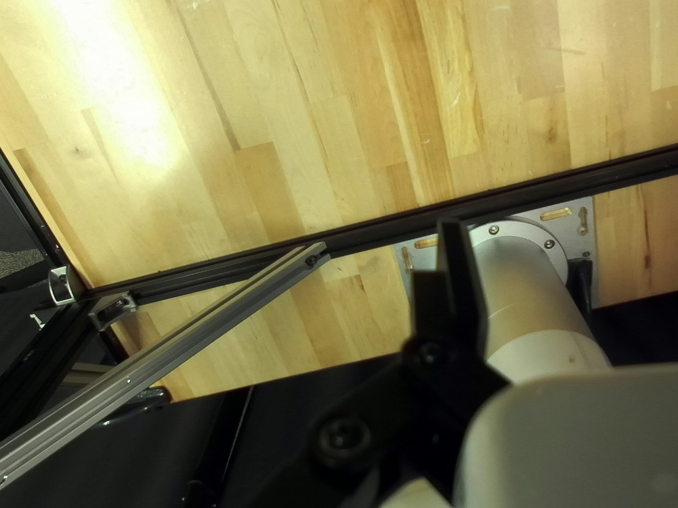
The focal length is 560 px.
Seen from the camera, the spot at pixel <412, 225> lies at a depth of 504 millimeters.
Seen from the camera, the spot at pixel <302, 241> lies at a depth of 523 millimeters.
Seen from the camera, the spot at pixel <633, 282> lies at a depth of 530 millimeters.
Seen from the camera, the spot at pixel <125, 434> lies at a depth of 855 millimeters.
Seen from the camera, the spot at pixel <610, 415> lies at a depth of 68 millimeters.
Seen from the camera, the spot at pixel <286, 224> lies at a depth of 519 millimeters.
